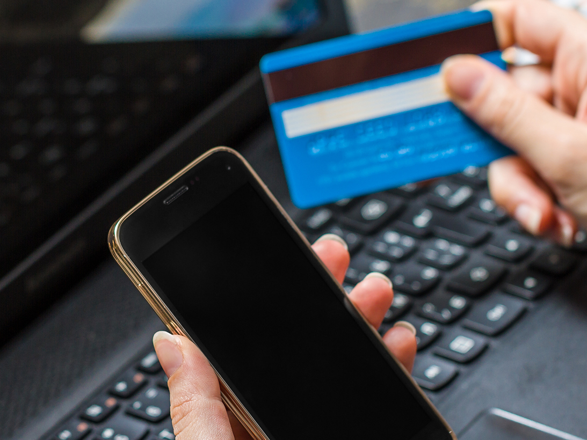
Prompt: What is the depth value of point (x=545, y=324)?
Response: 327 mm.

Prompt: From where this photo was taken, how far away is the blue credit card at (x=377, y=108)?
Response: 353 mm from the camera.

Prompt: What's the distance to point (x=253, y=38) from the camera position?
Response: Approximately 406 mm.

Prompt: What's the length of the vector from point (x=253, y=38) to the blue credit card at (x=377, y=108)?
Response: roughly 75 mm

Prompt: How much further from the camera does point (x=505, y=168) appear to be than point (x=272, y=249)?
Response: Point (x=505, y=168) sits 66 mm further back.

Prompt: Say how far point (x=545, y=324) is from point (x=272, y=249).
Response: 104 mm

